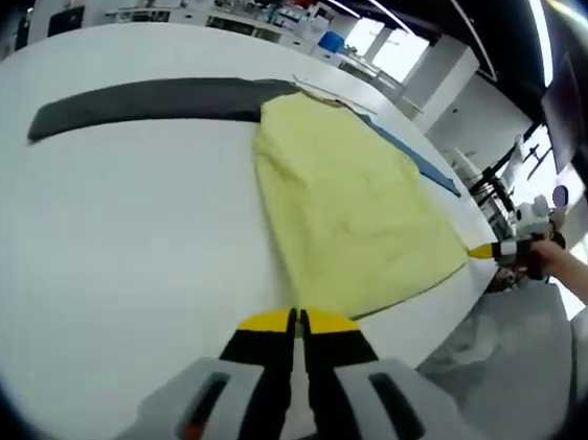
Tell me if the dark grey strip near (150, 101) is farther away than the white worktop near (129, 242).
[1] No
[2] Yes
[2] Yes

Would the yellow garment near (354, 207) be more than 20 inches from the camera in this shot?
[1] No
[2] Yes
[1] No

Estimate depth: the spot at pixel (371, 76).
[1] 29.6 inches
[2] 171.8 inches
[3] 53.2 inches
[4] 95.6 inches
[4] 95.6 inches

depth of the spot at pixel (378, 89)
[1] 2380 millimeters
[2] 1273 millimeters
[1] 2380 millimeters

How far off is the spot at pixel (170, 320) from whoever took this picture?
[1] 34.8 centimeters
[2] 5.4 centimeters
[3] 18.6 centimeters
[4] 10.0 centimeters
[4] 10.0 centimeters

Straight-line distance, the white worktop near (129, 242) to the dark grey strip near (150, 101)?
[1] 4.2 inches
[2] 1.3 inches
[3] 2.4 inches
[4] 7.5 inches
[4] 7.5 inches

